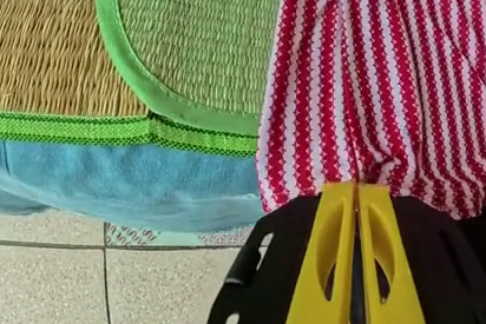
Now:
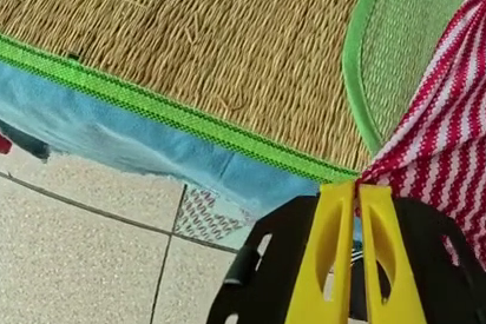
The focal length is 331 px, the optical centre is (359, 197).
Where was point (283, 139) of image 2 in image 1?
[35, 107]
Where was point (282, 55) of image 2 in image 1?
[31, 20]
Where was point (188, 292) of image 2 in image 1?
[137, 302]
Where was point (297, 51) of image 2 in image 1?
[47, 8]
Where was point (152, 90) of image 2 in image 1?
out of view
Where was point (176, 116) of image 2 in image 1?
out of view
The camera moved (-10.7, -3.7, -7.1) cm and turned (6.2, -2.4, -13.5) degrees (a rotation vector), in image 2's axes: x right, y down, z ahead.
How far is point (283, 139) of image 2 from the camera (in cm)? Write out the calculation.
Match in image 1: (35, 107)
Lens distortion: too large to triangulate
Estimated depth ≈ 20.7 cm
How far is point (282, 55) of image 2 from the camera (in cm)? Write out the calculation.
Match in image 1: (31, 20)
Lens distortion: too large to triangulate
Estimated depth ≈ 20.8 cm
